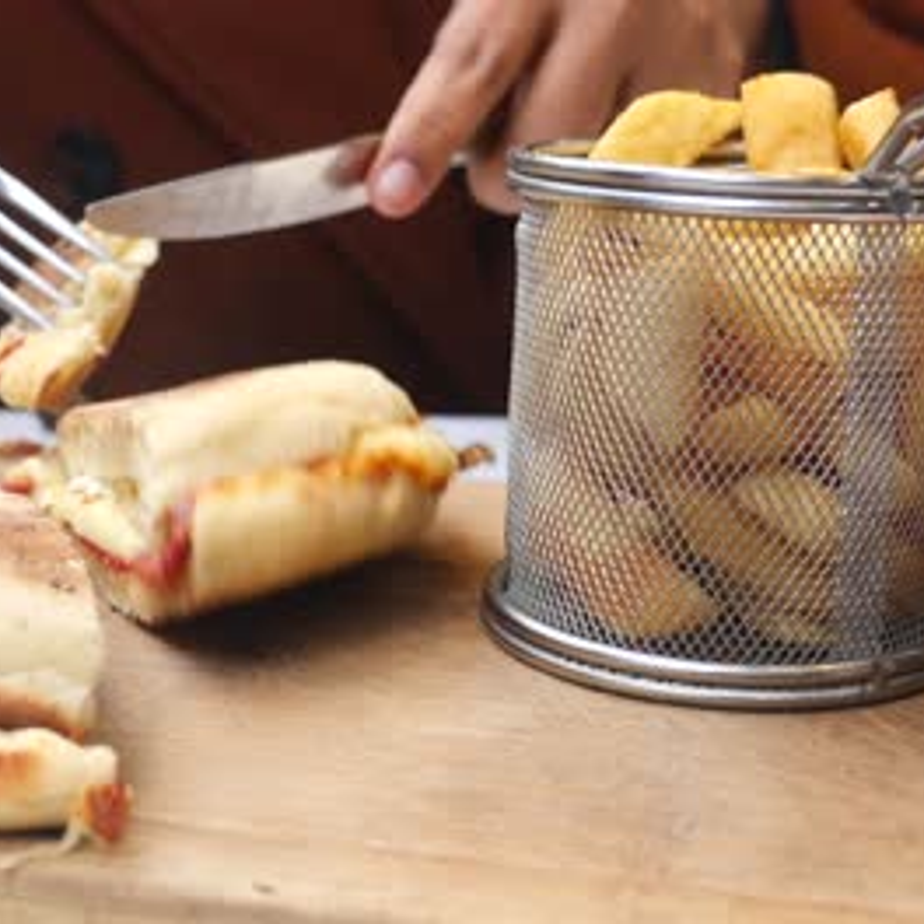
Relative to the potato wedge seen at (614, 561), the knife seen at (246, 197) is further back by 96 mm.
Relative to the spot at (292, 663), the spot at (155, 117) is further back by 291 mm.
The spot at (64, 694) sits 475 mm from the camera.
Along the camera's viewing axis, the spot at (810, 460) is 526 mm out.
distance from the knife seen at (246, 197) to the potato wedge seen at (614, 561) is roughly 145 mm
